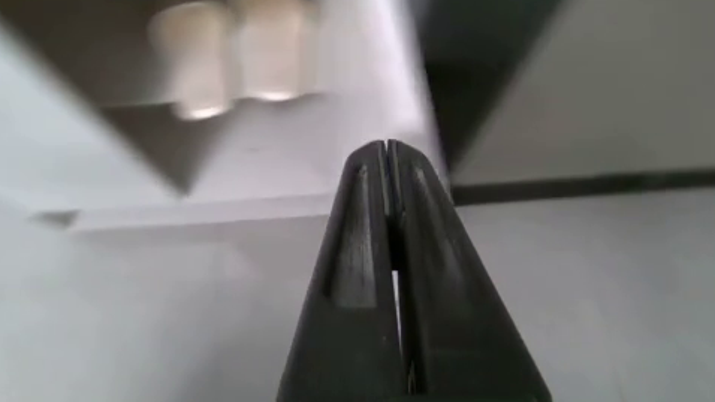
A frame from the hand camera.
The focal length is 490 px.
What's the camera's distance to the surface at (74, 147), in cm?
60.5 cm
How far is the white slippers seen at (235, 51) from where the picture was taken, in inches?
23.7 in
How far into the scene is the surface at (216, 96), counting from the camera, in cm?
59.3 cm
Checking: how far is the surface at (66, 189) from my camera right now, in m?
0.739 m
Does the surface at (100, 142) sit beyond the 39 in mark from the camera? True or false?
false
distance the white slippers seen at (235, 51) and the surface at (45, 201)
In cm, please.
43.6 cm
